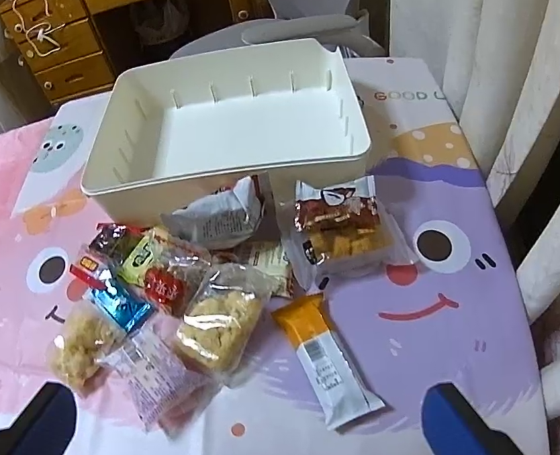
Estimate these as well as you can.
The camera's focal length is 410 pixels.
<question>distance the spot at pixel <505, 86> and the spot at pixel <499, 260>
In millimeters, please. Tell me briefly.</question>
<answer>~203 millimetres</answer>
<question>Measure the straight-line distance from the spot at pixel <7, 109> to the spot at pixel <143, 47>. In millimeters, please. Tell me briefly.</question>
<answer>Looks like 669 millimetres.</answer>
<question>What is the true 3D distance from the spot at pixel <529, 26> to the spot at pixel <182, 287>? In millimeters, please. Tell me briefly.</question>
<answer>Around 456 millimetres.</answer>
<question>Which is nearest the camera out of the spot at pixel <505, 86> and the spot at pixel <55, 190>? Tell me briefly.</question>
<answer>Pretty sure it's the spot at pixel <505, 86>.</answer>
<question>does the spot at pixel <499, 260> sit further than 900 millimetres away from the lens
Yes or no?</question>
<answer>no</answer>
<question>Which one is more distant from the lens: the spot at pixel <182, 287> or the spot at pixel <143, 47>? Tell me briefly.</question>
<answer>I'd go with the spot at pixel <143, 47>.</answer>
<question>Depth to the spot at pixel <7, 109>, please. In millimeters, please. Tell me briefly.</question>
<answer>1365 millimetres from the camera.</answer>
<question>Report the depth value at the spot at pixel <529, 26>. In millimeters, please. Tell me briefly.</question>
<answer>It's 338 millimetres away.</answer>
